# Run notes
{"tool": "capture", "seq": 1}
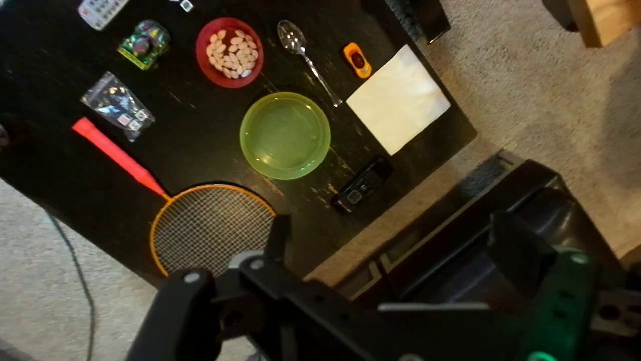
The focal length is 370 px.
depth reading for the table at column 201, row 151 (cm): 77.3
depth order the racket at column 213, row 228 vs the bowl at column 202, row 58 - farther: racket
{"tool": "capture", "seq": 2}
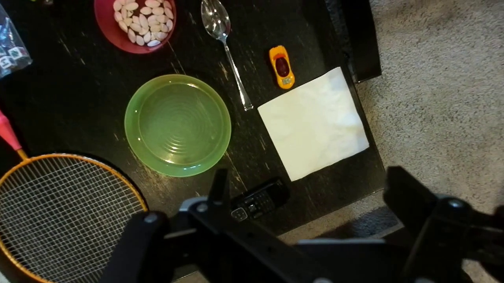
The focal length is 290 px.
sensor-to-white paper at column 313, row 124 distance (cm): 53.8
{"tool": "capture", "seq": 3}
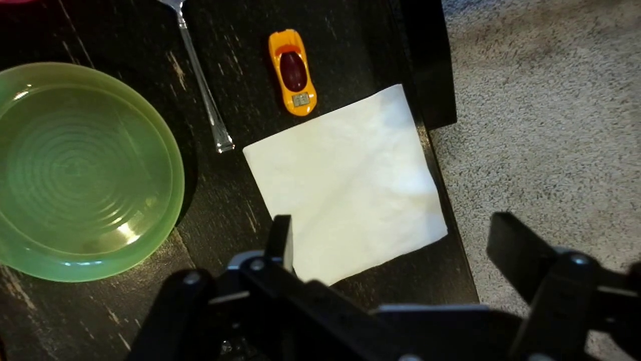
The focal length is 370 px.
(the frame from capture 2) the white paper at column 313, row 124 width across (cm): 16.7
